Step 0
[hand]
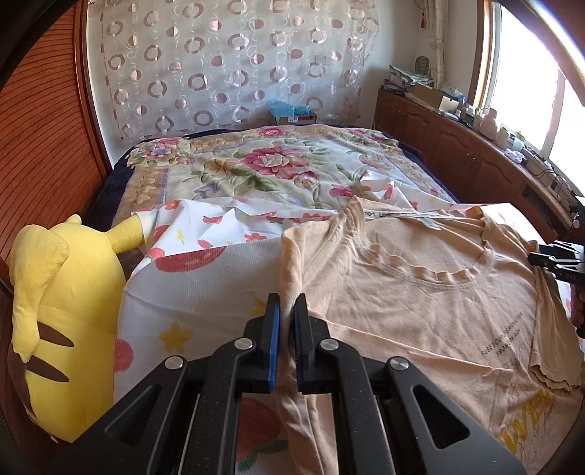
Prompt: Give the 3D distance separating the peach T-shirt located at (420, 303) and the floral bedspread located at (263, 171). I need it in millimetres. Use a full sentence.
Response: distance from the peach T-shirt located at (420, 303) to the floral bedspread located at (263, 171) is roughly 720 millimetres

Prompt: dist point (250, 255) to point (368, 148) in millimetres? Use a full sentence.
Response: distance from point (250, 255) to point (368, 148) is roughly 1071 millimetres

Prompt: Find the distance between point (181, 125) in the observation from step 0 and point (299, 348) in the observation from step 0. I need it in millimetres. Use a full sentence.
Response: The estimated distance from point (299, 348) in the observation from step 0 to point (181, 125) in the observation from step 0 is 1893 millimetres.

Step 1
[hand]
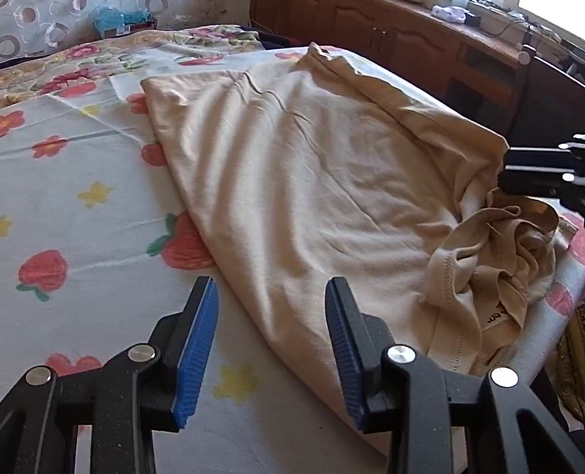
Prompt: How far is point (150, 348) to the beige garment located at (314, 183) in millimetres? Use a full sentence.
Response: The straight-line distance between point (150, 348) and the beige garment located at (314, 183) is 193 millimetres.

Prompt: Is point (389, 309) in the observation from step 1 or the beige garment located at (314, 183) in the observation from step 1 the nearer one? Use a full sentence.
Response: Between point (389, 309) in the observation from step 1 and the beige garment located at (314, 183) in the observation from step 1, the one closer to the camera is point (389, 309) in the observation from step 1.

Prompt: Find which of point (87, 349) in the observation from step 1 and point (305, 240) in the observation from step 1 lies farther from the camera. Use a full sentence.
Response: Of point (87, 349) in the observation from step 1 and point (305, 240) in the observation from step 1, the one with the larger depth is point (305, 240) in the observation from step 1.

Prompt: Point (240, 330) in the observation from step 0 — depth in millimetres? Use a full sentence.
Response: Point (240, 330) in the observation from step 0 has a depth from the camera of 148 millimetres.

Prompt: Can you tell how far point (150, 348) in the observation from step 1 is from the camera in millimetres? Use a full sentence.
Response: Along the camera's viewing axis, point (150, 348) in the observation from step 1 is 78 millimetres out.

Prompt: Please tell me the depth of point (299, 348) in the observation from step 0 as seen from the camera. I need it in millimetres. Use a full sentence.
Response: Point (299, 348) in the observation from step 0 has a depth from the camera of 80 millimetres.

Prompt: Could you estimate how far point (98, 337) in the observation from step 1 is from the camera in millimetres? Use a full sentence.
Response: The z-distance from the camera to point (98, 337) in the observation from step 1 is 151 millimetres.

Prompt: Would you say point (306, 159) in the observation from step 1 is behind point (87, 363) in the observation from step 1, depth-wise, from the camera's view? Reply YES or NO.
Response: YES

